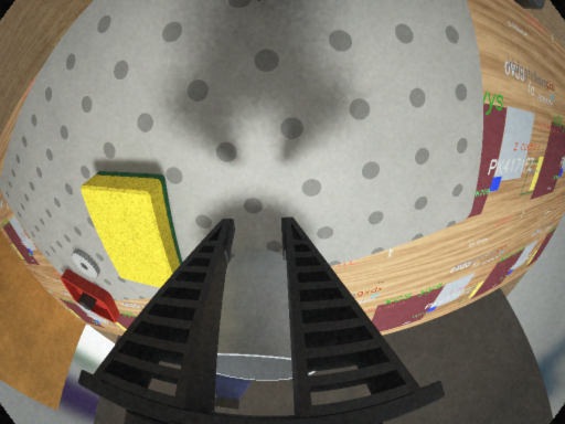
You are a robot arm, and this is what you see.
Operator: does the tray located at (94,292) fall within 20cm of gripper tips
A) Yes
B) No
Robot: B
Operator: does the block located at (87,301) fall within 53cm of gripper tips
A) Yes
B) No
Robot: A
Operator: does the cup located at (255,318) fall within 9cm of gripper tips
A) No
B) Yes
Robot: B
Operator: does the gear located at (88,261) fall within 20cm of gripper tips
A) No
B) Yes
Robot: A
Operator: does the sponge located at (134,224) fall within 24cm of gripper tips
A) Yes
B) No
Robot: A
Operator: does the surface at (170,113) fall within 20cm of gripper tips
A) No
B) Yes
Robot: B
